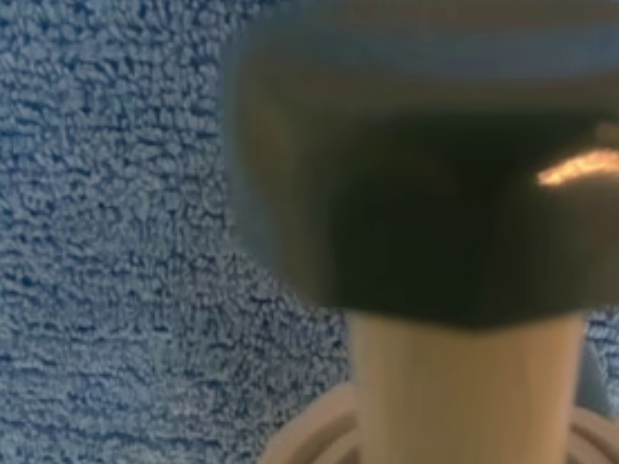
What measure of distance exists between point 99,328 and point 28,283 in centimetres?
1.5

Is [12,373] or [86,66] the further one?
[12,373]

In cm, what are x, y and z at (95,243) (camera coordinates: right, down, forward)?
(-3.7, 0.2, 13.5)

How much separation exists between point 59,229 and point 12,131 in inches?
0.70

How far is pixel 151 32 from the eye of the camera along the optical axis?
12.0 cm

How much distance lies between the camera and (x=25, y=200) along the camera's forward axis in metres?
0.14

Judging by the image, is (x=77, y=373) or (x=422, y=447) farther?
(x=77, y=373)

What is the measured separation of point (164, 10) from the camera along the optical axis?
0.12 m

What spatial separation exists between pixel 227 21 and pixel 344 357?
0.06 meters

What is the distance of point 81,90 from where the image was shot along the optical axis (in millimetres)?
126

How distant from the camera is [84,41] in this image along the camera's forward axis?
0.12 m

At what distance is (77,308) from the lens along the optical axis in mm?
140

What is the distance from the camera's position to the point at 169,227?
13.1 centimetres

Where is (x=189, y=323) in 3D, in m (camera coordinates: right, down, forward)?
(-0.021, 0.017, 0.136)

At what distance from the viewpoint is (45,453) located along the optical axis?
0.15 metres

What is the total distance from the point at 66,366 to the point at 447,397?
100 mm
